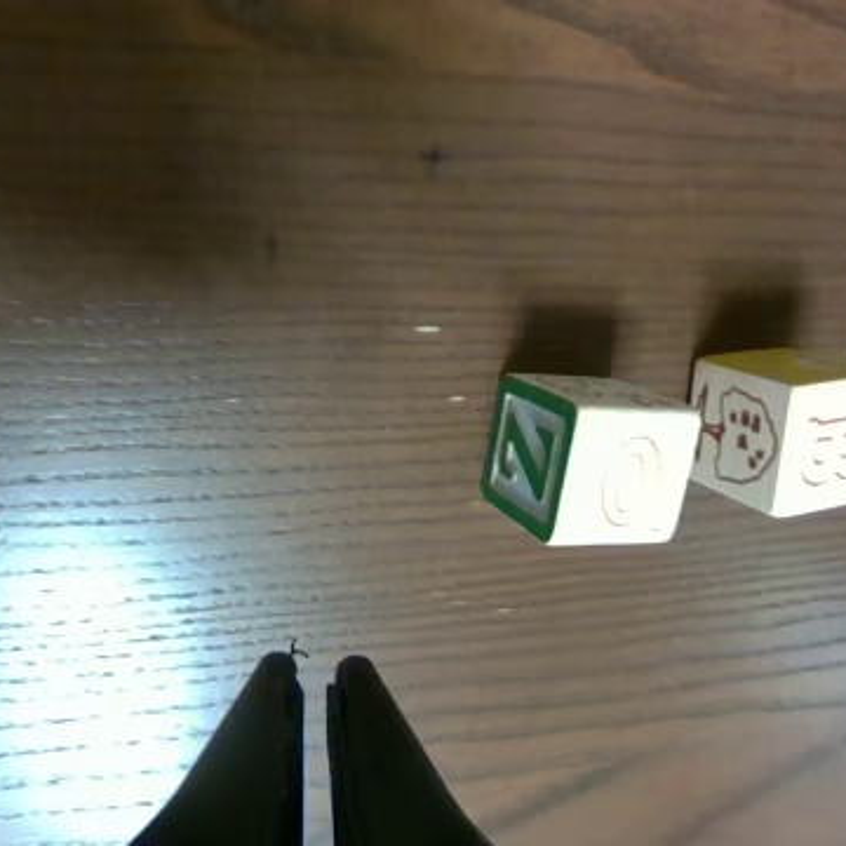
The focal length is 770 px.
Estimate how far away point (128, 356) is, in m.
0.15
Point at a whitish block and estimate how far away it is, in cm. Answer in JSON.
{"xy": [793, 407], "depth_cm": 16.0}
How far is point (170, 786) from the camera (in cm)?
17.7
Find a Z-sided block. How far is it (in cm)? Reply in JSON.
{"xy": [595, 438], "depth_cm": 14.8}
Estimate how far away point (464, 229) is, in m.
0.16
